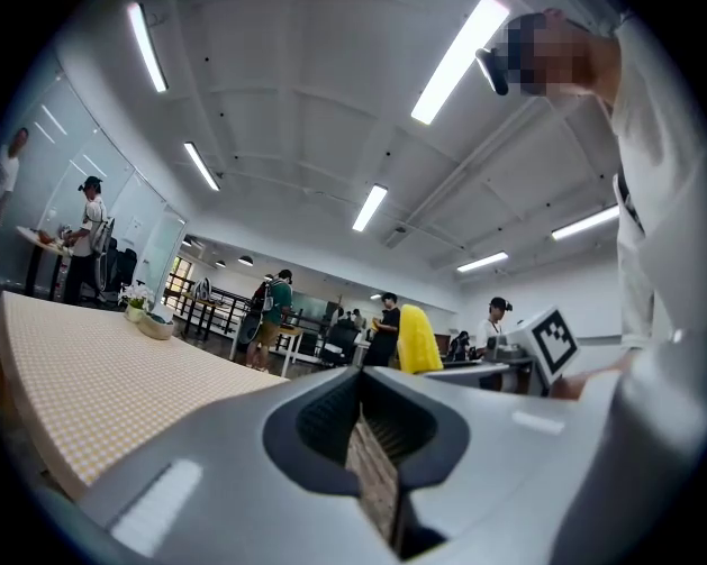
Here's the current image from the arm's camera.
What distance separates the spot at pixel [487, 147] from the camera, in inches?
58.3 inches or so.
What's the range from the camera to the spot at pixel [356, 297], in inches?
Estimated at 229.7 inches.
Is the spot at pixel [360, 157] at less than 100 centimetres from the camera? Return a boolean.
False
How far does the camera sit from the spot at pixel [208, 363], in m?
The depth is 0.581 metres.
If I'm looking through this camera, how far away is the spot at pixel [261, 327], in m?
Looks like 2.026 metres.
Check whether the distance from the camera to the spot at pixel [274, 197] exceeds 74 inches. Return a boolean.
True
